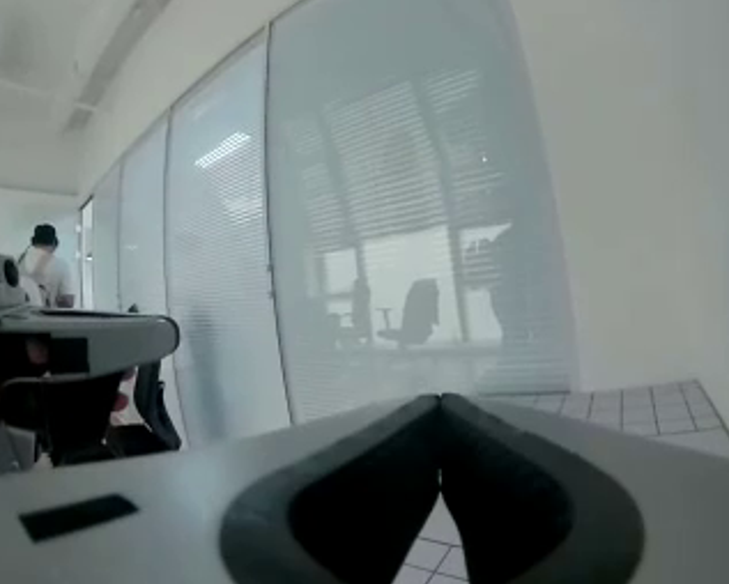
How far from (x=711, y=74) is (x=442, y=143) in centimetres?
74.4

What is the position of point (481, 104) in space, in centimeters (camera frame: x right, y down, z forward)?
(31.4, -51.9, 82.7)

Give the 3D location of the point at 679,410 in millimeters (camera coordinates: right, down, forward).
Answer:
(585, 263, 498)

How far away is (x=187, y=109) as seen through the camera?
1830mm

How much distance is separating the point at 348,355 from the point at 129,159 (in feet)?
8.171

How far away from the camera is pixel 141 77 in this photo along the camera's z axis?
235.6cm

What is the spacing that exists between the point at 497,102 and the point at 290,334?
3.620 feet

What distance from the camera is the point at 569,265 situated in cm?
74.2

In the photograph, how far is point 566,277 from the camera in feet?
2.492

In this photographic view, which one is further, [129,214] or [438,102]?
[129,214]

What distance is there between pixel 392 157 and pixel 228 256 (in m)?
0.951

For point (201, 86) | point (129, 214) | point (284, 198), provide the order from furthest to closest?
point (129, 214), point (201, 86), point (284, 198)

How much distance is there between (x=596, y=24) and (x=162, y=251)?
240.1cm

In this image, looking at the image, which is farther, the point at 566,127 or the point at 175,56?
the point at 175,56

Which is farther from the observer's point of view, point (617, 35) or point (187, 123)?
point (187, 123)

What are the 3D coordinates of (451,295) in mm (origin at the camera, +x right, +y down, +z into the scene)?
(243, 13, 958)

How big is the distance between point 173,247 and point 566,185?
203.0 cm

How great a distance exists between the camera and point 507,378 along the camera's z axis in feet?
2.924

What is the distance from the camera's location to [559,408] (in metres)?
0.706

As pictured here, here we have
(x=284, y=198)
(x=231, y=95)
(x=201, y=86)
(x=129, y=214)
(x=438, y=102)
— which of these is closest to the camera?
(x=438, y=102)

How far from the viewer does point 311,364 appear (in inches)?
52.68

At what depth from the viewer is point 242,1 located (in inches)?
58.74

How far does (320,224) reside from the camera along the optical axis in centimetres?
122.9
